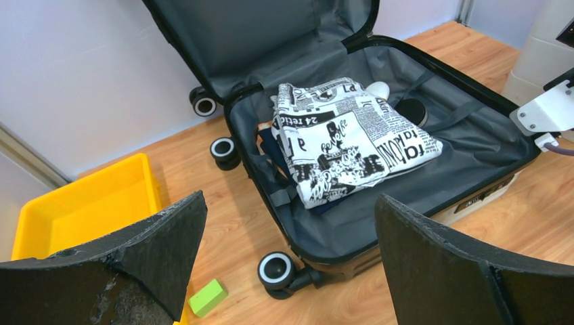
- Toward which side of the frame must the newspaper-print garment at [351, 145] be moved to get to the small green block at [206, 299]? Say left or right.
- Left
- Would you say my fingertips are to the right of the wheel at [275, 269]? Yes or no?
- Yes
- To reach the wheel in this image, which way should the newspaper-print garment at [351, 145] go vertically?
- Down
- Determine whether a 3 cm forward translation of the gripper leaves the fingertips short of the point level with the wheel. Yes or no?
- Yes
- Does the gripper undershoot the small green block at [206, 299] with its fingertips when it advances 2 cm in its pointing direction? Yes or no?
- Yes
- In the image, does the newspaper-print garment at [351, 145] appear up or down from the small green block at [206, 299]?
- Up
